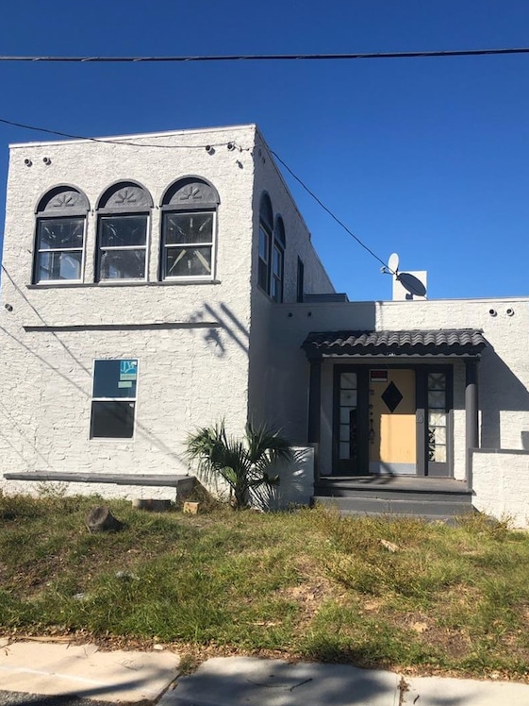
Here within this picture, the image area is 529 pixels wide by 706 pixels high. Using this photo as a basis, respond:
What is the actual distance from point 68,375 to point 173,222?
357cm

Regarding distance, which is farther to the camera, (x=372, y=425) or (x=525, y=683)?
(x=372, y=425)

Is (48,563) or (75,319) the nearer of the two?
(48,563)

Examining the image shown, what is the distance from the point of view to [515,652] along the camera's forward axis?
4.63 meters

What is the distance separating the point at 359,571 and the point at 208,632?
1.84m

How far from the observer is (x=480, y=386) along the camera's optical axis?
11.8 meters

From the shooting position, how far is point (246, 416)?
1077 cm

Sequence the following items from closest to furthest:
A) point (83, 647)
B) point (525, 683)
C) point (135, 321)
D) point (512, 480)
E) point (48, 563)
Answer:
point (525, 683), point (83, 647), point (48, 563), point (512, 480), point (135, 321)

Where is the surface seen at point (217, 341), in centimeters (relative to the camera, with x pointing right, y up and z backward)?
(-86, 21, -1109)

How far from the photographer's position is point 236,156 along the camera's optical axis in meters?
11.5

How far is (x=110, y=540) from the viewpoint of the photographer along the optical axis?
7.50 m

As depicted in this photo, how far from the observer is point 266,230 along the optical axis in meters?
12.6

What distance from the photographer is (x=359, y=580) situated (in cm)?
598

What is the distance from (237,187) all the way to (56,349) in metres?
4.66

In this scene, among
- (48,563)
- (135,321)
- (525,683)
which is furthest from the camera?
(135,321)

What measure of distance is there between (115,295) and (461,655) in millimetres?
8963

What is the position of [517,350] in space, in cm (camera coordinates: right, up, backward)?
(492, 5, -1170)

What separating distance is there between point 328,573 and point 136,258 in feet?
25.1

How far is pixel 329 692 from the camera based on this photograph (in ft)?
13.7

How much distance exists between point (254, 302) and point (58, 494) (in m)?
4.92

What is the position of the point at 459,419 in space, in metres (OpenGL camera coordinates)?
(3.77, -1.29, -11.62)

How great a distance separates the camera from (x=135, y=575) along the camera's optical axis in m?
6.36

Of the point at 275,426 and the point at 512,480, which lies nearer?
the point at 512,480
